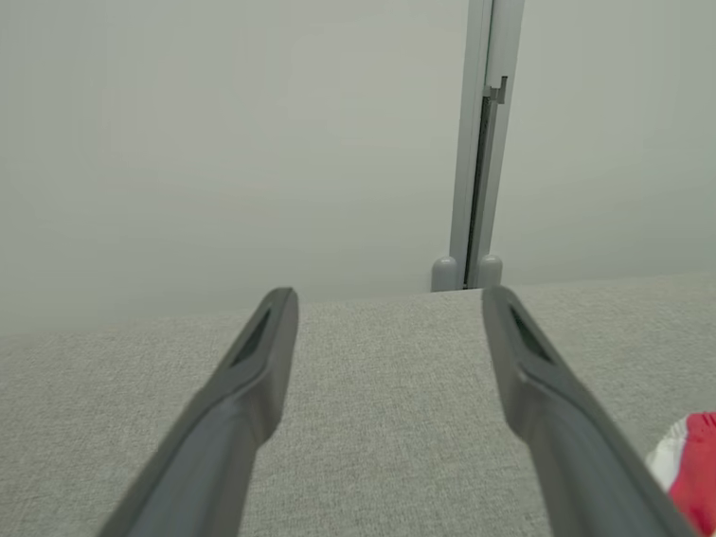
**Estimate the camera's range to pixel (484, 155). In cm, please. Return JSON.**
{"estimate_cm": 66.7}

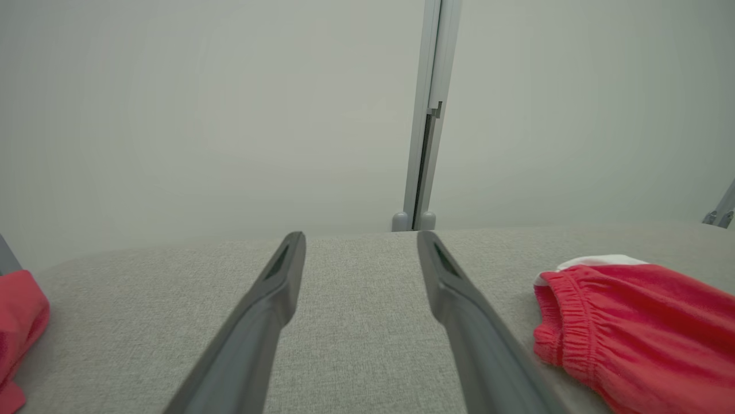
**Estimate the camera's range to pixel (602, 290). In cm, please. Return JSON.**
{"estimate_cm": 20.1}

